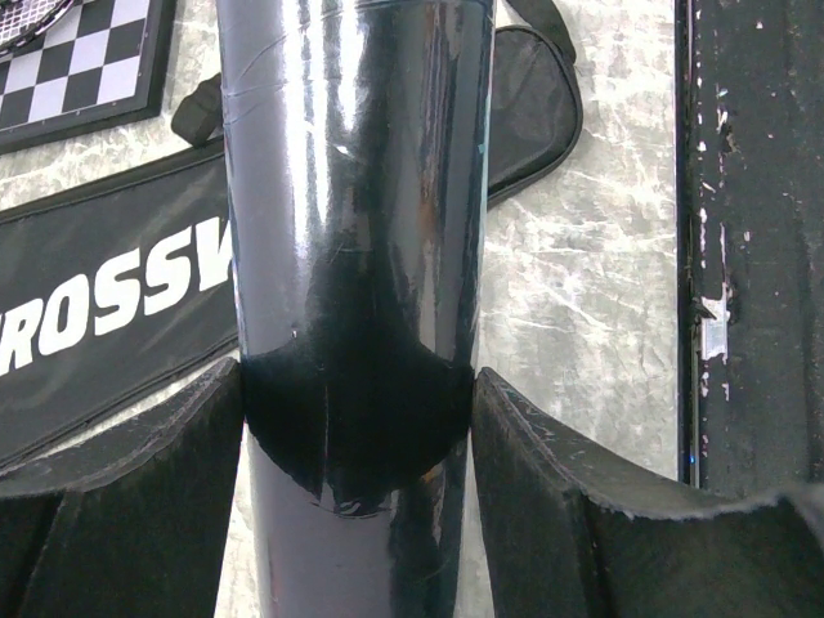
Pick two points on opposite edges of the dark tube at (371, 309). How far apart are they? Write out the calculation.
Physical size ≈ 5.7 cm
Edge pixels: (236, 309), (475, 309)
Size in the image = 475 - 236 = 239 px
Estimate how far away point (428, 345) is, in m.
0.12
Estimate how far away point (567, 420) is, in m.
0.27
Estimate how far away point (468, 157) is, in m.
0.12
